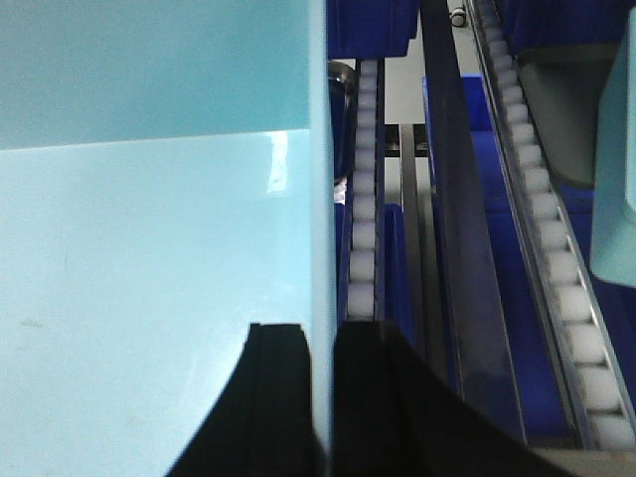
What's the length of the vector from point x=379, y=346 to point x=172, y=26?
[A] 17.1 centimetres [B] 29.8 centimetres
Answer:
A
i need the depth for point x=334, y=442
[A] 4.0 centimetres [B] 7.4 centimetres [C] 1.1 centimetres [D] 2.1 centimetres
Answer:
B
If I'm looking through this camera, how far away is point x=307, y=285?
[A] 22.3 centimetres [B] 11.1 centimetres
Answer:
A
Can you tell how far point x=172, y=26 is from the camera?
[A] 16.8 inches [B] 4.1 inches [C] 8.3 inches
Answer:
C
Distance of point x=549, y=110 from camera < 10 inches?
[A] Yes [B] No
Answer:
B
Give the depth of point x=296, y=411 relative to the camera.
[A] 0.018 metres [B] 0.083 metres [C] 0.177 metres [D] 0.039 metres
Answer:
B
